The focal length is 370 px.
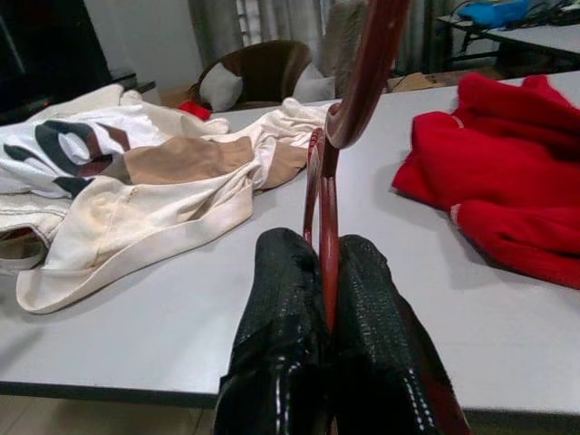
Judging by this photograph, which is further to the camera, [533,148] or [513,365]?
[533,148]

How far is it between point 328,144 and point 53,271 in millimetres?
327

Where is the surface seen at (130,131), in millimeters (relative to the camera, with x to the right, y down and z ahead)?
(-203, -108, 484)

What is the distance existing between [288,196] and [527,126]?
0.26m

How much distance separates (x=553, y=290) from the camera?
0.840 feet

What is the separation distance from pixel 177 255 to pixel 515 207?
1.019ft

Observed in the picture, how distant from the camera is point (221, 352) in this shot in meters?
0.26

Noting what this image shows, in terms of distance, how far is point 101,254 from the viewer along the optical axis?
33.5 cm

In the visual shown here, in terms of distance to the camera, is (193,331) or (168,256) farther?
(168,256)

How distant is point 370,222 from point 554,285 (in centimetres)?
15.6

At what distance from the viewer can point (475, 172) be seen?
0.34 m

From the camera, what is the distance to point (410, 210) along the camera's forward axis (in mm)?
376

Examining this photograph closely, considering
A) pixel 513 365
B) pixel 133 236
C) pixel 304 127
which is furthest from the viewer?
pixel 304 127

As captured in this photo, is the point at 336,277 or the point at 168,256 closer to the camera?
the point at 336,277

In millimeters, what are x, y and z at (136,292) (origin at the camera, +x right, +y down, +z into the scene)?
(-133, 68, 328)

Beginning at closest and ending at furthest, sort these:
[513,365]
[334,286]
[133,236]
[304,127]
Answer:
1. [334,286]
2. [513,365]
3. [133,236]
4. [304,127]

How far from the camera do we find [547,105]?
0.34m

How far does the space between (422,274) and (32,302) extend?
326 millimetres

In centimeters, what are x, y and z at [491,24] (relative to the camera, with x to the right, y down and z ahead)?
(75.2, -70.3, 136.3)

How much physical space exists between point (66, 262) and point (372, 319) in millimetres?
337

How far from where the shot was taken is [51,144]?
0.42 meters

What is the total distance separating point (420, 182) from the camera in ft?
1.26

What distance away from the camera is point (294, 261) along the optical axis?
7.5cm
